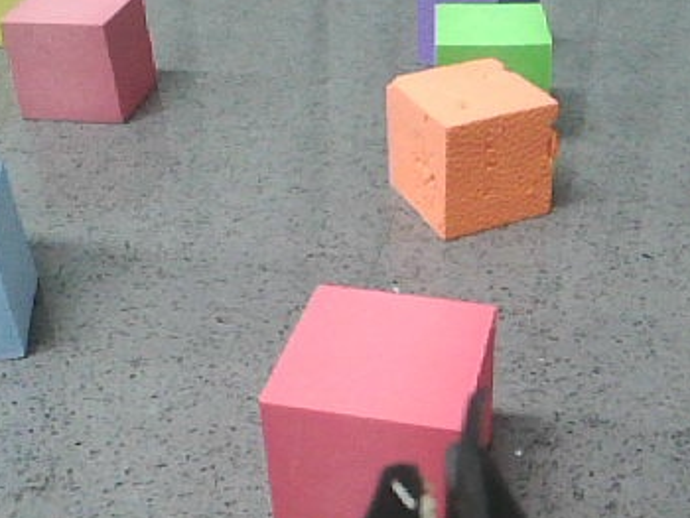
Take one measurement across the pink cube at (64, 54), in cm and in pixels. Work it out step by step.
Real size ≈ 8.2 cm
Edges: (8, 54), (152, 54)
Size in the image = 152 - 8 = 144 px
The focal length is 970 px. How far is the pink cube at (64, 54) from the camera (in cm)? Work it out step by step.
Distance from the camera = focal length * real size / size in the image = 970 * 8.2 / 144 = 55.2 cm
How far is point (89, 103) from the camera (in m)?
0.564
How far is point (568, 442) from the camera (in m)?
0.352
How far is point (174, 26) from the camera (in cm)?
70.4
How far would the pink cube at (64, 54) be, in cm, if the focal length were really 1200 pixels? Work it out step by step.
Distance from the camera = focal length * real size / size in the image = 1200 * 8.2 / 144 = 68.3 cm
